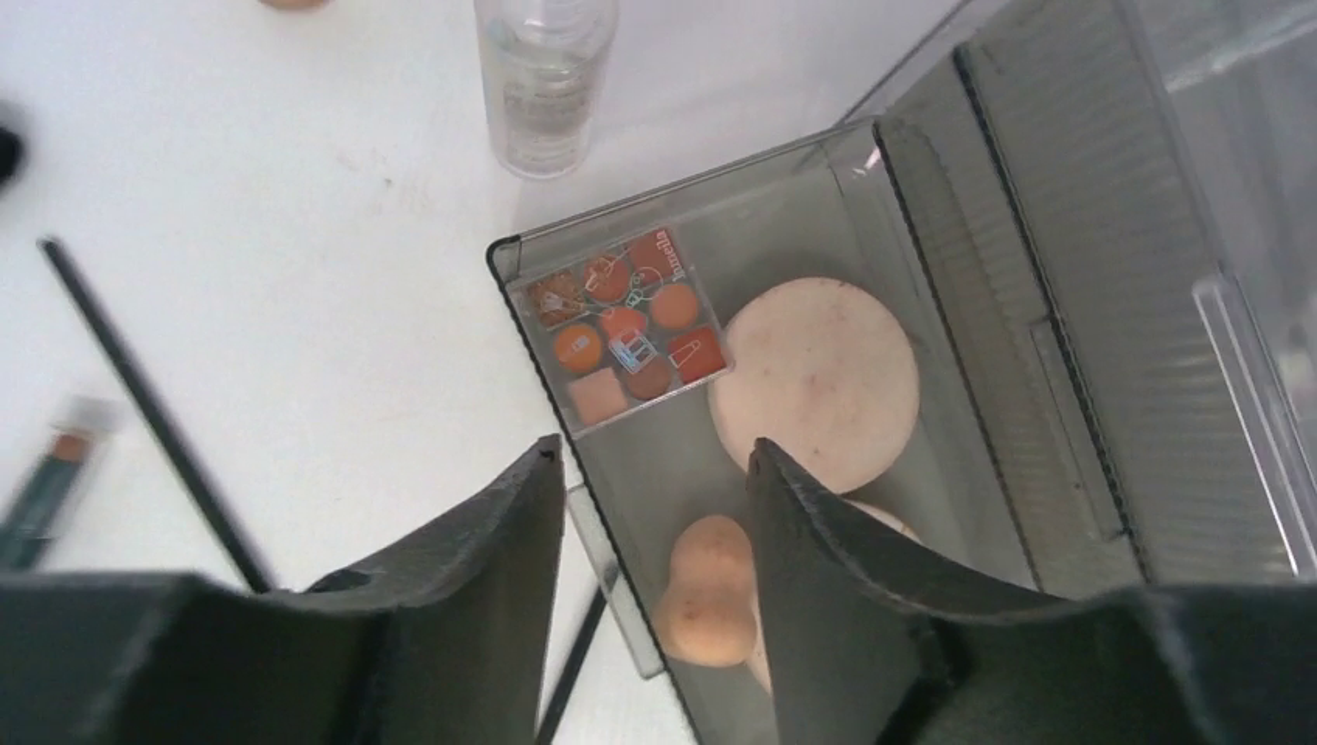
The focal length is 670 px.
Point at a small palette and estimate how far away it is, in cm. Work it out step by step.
Location: (623, 337)
Endpoints: (541, 363), (702, 294)
Size in the image = √((702 − 541)² + (363 − 294)²) = 175 px
Actual size ≈ 6.9 cm
Distance = focal length × actual size / size in the image = 670 × 6.9 / 175 = 26.4 cm
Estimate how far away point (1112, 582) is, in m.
0.206
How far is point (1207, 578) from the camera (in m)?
0.174
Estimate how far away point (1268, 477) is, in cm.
14.4
